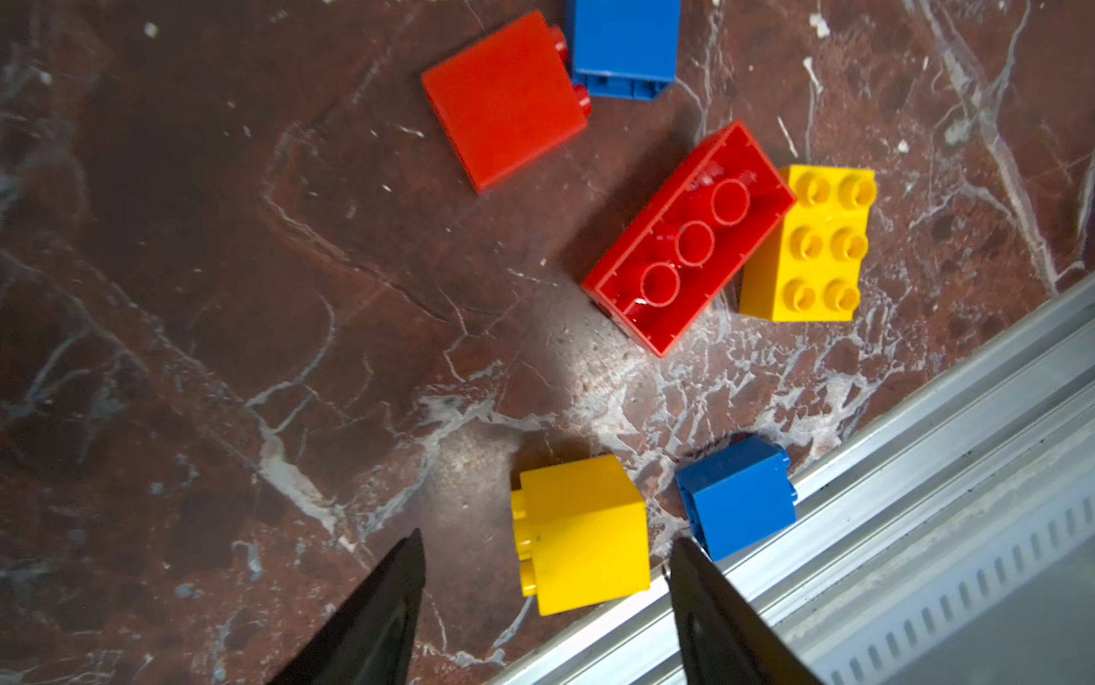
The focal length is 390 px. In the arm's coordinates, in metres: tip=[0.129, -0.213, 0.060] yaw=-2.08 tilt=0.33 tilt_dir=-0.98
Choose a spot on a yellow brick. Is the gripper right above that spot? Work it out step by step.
Yellow brick: at (579, 507)
Going straight down, the gripper lands at: (519, 455)
Error right in the image ≈ 0.016 m
Error up in the image ≈ -0.005 m
Image right, in the arm's axes = (cos(yaw), sin(yaw)) = (cos(-2.08), sin(-2.08)) = (-0.487, -0.873)
Image up, in the arm's axes = (-sin(yaw), cos(yaw)) = (0.873, -0.487)
Move = error right * image right + error up * image up = 0.016 * (-0.487, -0.873) + (-0.005) * (0.873, -0.487) = (-0.012, -0.012) m
Target = tip + move = (0.129, -0.213) + (-0.012, -0.012) = (0.117, -0.225) m
Distance to move = sqrt((-0.012)^2 + (-0.012)^2) = 0.017 m
Lined up (within 0.02 m)? 0.017 < 0.02, so yes
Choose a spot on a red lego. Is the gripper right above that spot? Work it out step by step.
Red lego: at (511, 108)
Going straight down, the gripper lands at: (519, 455)
Error right in the image ≈ -0.003 m
Error up in the image ≈ 0.110 m
Image right, in the arm's axes = (cos(yaw), sin(yaw)) = (cos(-2.08), sin(-2.08)) = (-0.487, -0.873)
Image up, in the arm's axes = (-sin(yaw), cos(yaw)) = (0.873, -0.487)
Move = error right * image right + error up * image up = -0.003 * (-0.487, -0.873) + 0.110 * (0.873, -0.487) = (0.097, -0.051) m
Target = tip + move = (0.129, -0.213) + (0.097, -0.051) = (0.226, -0.264) m
Distance to move = sqrt(0.097^2 + (-0.051)^2) = 0.110 m
Lined up (within 0.02 m)? 0.110 >= 0.02, so no
